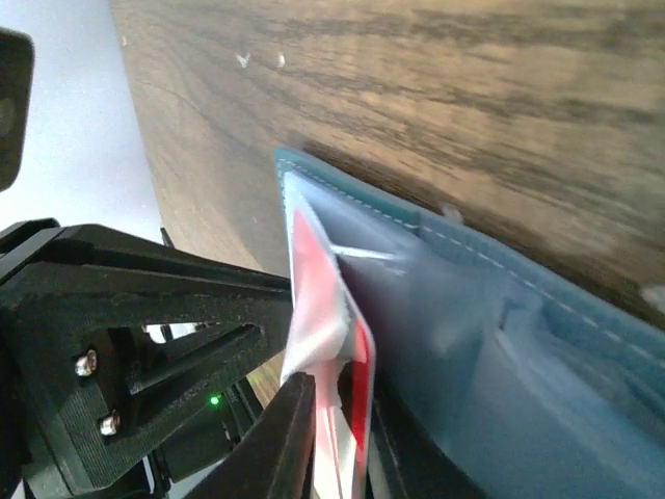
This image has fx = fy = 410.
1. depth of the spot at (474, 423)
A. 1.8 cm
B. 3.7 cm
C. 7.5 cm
C.
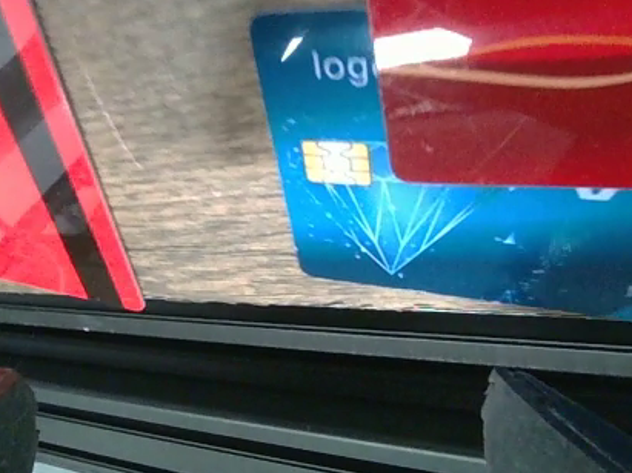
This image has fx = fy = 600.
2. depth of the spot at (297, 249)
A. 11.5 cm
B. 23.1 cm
A.
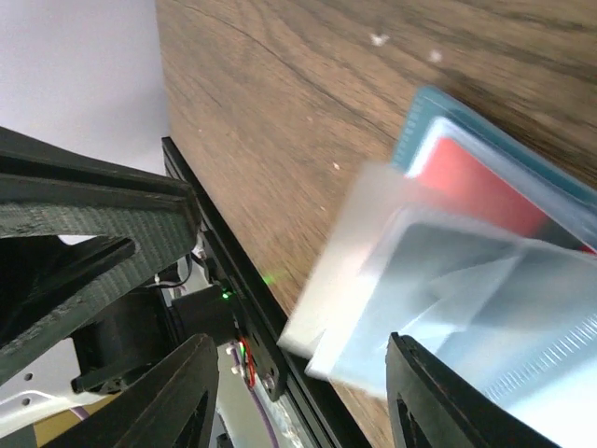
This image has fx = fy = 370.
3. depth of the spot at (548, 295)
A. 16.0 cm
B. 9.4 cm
B.
